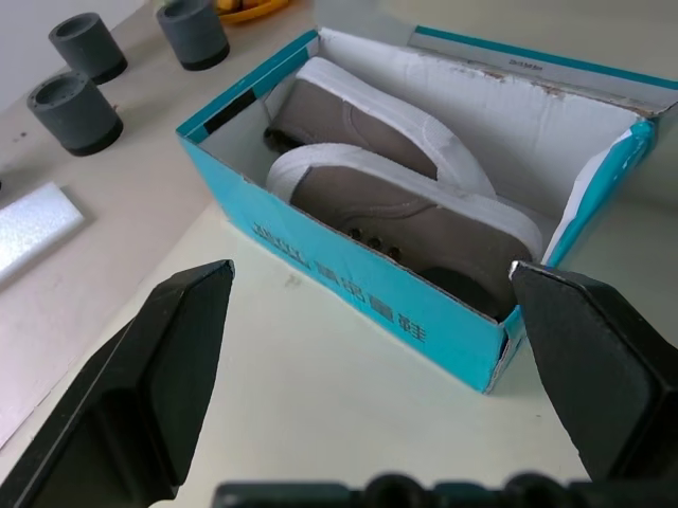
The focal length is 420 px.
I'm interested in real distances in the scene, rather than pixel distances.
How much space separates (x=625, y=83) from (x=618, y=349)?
0.230 metres

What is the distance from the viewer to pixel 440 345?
0.207 metres

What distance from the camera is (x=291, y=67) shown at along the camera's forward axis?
0.291 m

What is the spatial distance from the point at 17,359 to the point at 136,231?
125mm

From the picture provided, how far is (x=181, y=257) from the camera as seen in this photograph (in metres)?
0.316

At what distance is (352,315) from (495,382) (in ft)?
0.294

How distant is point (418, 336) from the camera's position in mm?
218

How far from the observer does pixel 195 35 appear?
439 millimetres

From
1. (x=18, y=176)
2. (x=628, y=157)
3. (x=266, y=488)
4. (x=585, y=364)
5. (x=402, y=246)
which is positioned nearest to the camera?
(x=266, y=488)

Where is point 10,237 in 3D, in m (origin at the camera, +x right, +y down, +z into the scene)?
(-0.291, -0.016, 0.360)

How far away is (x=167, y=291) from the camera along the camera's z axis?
0.254 feet

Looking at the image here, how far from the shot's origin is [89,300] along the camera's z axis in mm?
314

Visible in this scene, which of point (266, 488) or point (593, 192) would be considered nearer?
point (266, 488)

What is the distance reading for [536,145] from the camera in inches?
9.59

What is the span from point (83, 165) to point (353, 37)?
0.998 ft

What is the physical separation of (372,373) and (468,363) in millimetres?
58

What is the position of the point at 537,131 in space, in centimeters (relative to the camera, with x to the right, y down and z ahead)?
(11.4, -7.2, 23.8)

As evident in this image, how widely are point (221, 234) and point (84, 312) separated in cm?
11.8

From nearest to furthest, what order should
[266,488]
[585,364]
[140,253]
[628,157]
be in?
[266,488] < [585,364] < [628,157] < [140,253]

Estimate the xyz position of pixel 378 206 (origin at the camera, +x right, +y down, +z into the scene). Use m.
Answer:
(0.022, -0.027, 0.231)

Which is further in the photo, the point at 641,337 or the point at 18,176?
the point at 18,176

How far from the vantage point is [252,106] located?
28.3cm

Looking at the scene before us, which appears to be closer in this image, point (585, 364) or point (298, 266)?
point (585, 364)
